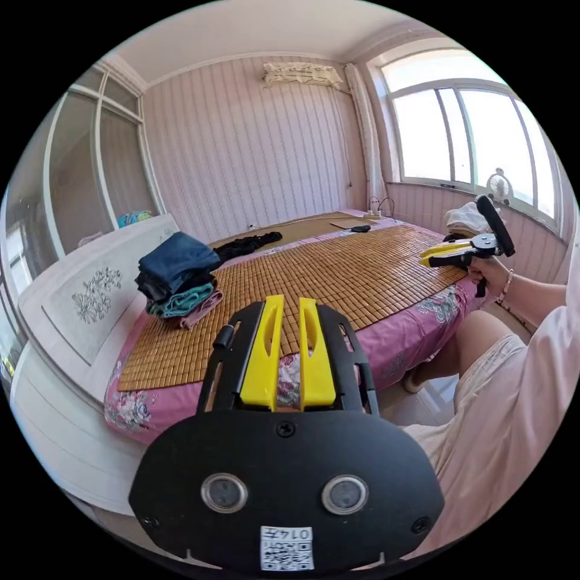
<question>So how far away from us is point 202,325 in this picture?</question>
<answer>Approximately 0.642 m.</answer>
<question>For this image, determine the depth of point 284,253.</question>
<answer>Approximately 1.142 m.</answer>
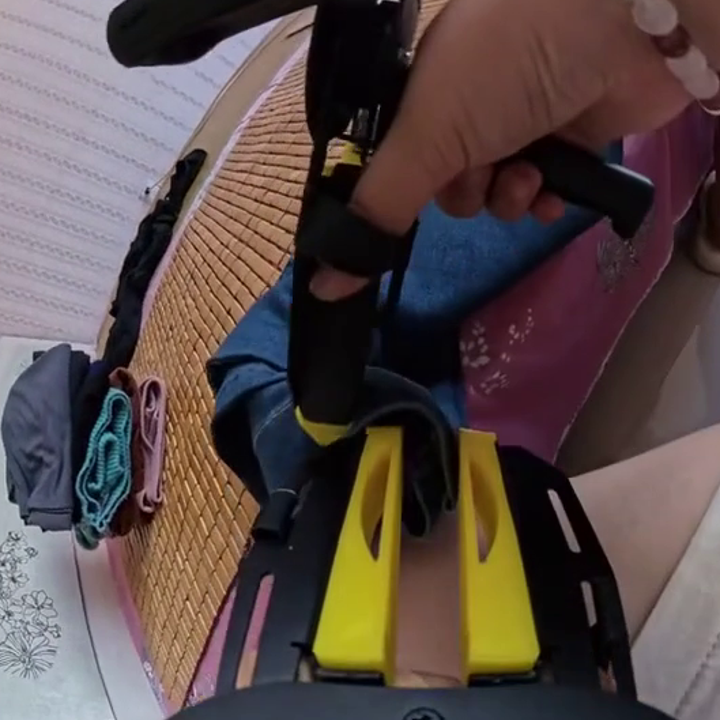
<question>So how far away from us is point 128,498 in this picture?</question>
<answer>Approximately 0.617 m.</answer>
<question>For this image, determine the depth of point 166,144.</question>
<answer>Approximately 1.701 m.</answer>
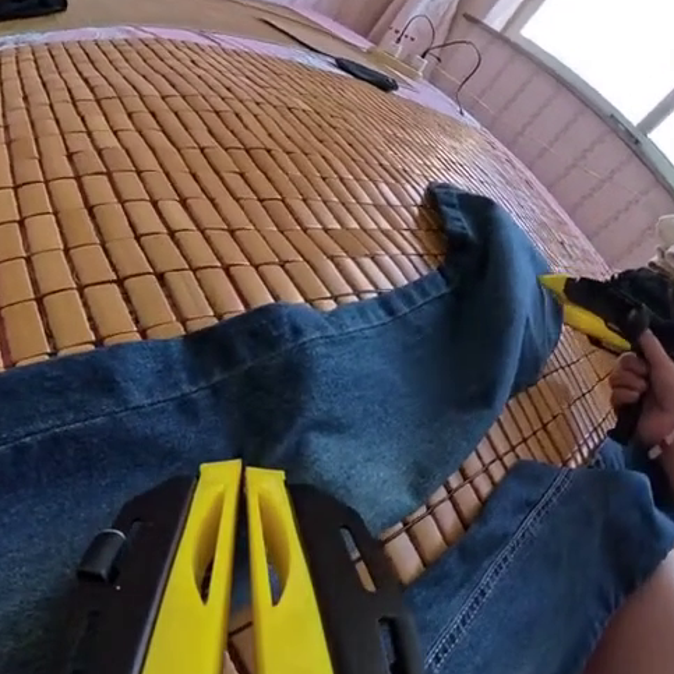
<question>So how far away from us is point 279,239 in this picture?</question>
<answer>Approximately 0.312 m.</answer>
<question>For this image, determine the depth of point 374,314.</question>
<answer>Approximately 0.299 m.</answer>
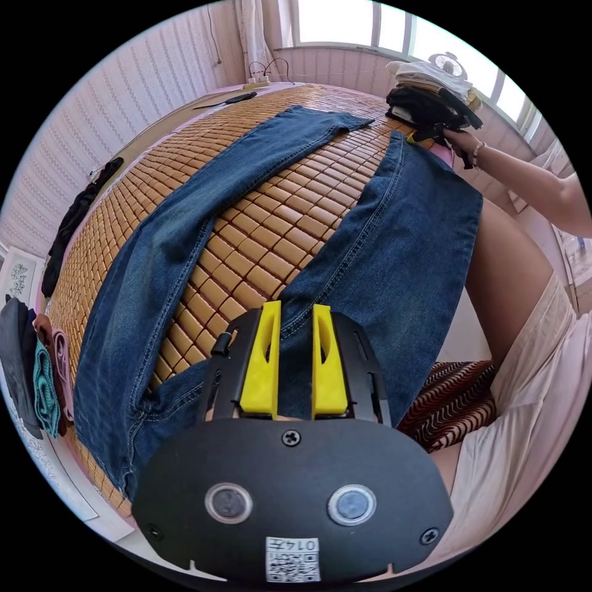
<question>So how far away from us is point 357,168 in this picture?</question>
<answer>Approximately 0.251 m.</answer>
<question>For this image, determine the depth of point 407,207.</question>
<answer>Approximately 0.214 m.</answer>
